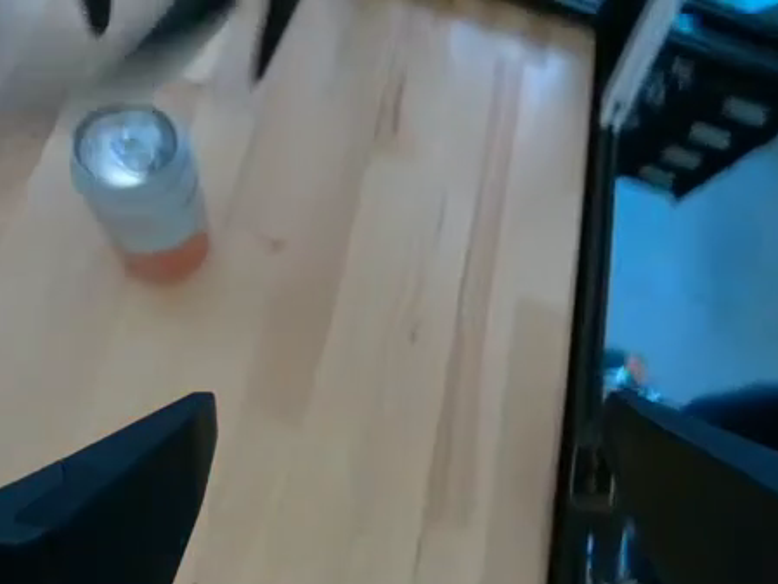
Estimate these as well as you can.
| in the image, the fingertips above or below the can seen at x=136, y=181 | below |
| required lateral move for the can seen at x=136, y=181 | left |
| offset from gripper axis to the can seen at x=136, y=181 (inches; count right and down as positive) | -4.8, -0.9 |
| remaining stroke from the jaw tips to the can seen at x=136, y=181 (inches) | 7.9 |
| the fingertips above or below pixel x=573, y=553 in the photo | above |
